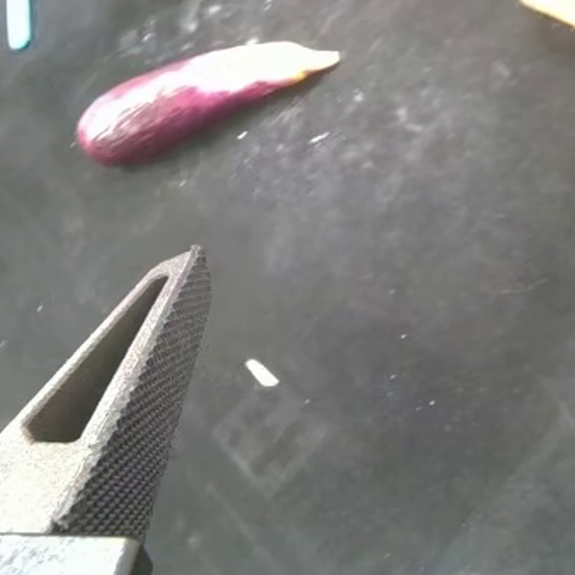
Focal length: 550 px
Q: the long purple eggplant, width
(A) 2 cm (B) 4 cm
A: B
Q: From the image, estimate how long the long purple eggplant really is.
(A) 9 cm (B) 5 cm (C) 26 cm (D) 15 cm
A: D
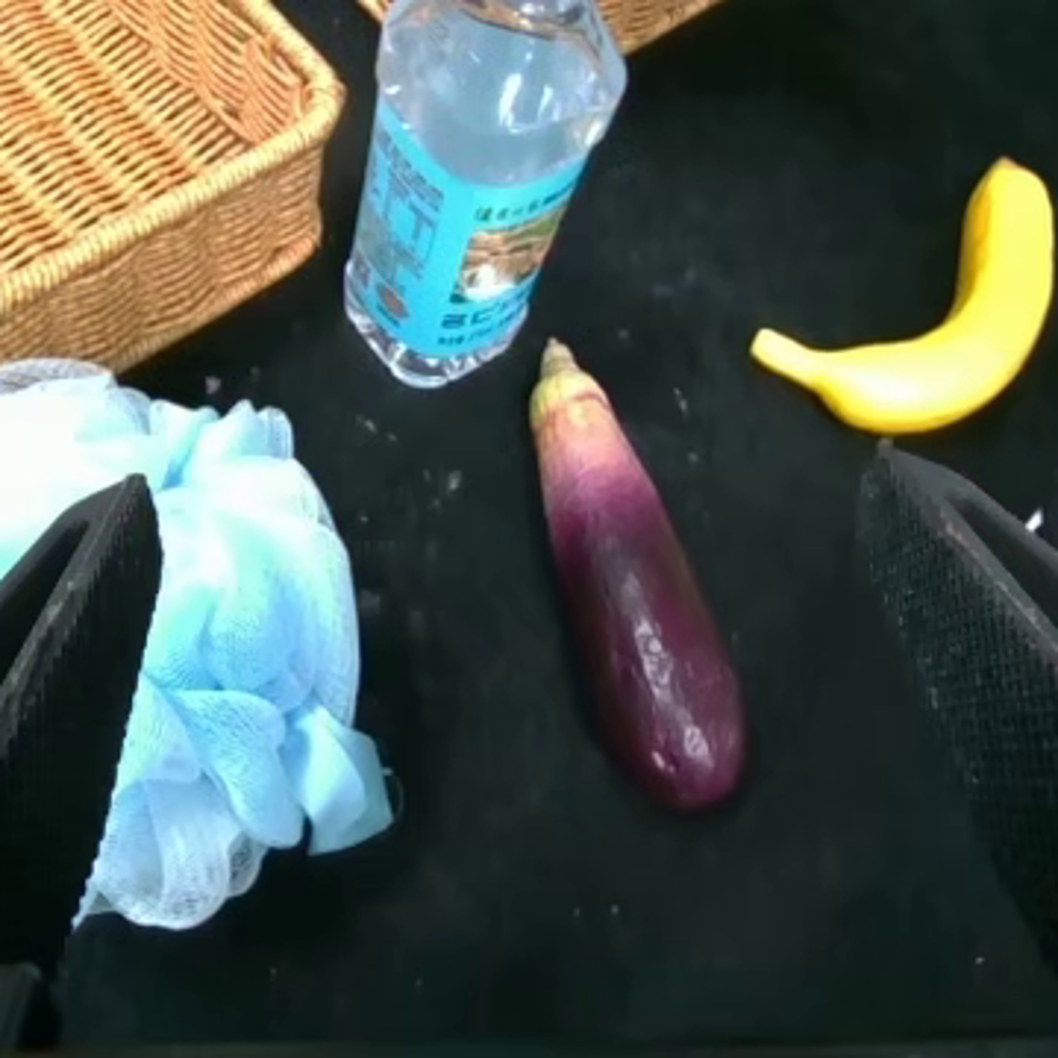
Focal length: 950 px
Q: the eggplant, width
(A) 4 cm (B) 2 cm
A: A
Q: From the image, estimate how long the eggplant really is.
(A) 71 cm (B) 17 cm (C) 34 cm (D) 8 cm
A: B
